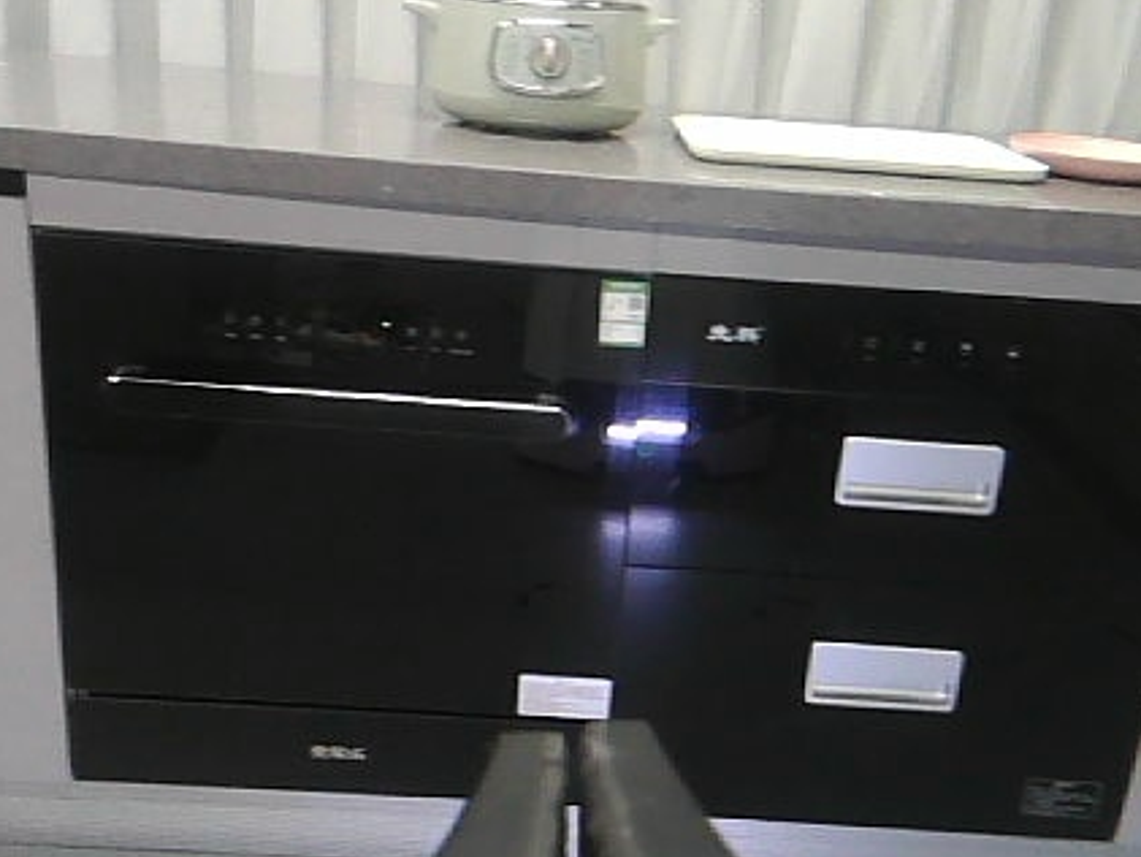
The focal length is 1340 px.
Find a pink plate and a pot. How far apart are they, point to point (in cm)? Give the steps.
Pink plate: pixel (1071, 155), depth: about 142.3 cm
Pot: pixel (554, 63), depth: about 136.8 cm
Offset across the image: about 55.3 cm
Depth offset = 142.3 - 136.8 = 5.5 cm
Distance = sqrt(offset across the image^2 + depth offset^2) = sqrt(55.3^2 + 5.5^2) = 55.6 cm
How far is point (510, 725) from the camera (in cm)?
146.3
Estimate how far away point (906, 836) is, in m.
1.536
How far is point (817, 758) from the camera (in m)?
1.490
